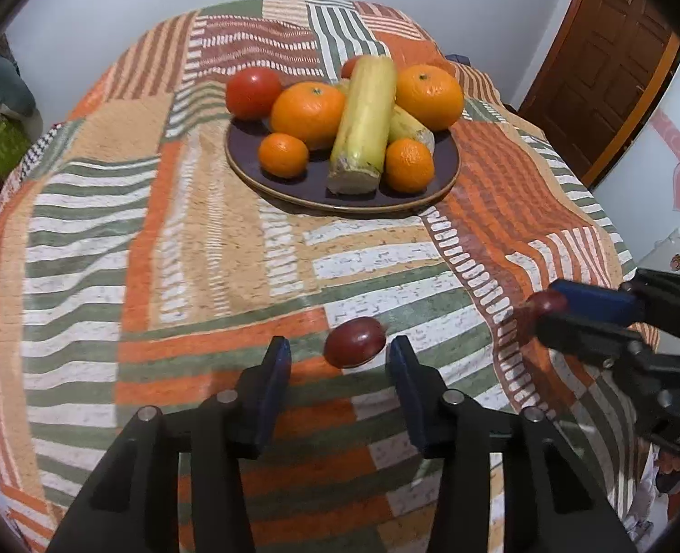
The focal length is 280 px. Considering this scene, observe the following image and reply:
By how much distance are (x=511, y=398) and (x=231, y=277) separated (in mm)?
159

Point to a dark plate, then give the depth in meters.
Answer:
[341,205], 0.163 meters

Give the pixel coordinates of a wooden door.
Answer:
(605, 70)

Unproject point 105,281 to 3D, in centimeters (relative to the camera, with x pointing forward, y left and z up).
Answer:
(13.1, 14.8, -0.4)

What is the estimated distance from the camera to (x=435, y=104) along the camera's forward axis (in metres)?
0.19

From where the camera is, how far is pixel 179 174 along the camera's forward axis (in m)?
0.18

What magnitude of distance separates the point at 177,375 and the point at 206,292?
0.05 metres

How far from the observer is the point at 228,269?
14.0 cm

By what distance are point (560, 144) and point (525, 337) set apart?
2.10 metres

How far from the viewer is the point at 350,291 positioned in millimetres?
139

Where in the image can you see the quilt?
(159, 252)

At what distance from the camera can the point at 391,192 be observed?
18.0 centimetres

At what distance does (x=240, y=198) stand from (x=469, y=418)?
0.552 ft

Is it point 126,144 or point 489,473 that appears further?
point 126,144

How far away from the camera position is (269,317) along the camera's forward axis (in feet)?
0.43

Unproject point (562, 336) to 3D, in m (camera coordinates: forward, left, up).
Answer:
(0.086, -0.091, -0.025)

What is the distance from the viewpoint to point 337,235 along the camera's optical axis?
156 mm

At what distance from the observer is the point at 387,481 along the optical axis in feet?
0.31

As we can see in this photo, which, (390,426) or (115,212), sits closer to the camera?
(390,426)

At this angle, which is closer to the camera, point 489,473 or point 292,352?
point 489,473
